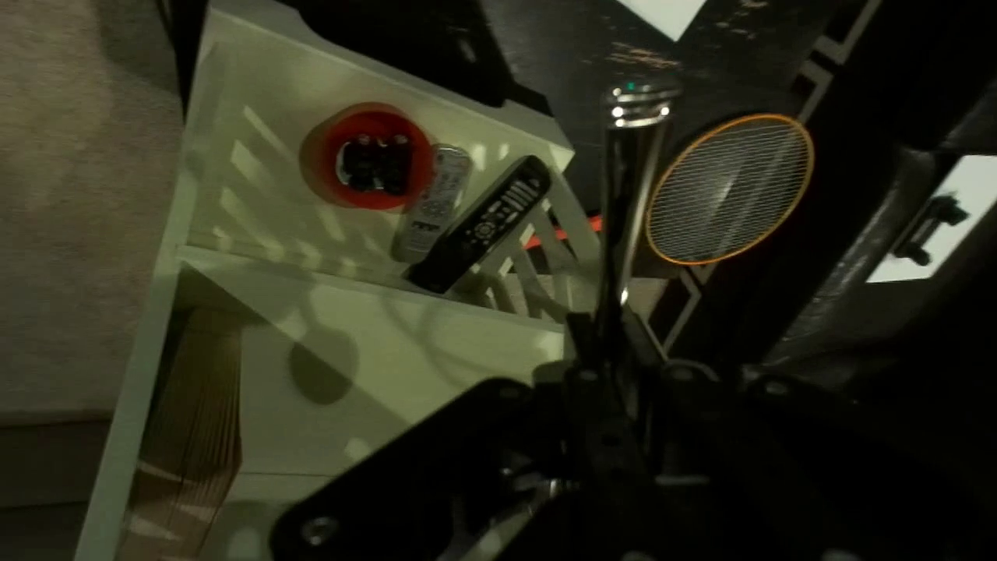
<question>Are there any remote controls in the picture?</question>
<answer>Yes, there are.</answer>
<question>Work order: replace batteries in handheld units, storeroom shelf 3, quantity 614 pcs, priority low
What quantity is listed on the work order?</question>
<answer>614 pcs</answer>
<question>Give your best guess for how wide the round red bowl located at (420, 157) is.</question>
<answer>11.6 centimetres.</answer>
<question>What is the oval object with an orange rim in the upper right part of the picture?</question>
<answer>It looks like the head of a racket with a mesh of fine wires or strings.</answer>
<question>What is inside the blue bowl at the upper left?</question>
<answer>The bowl is red, not blue, and holds some dark objects.</answer>
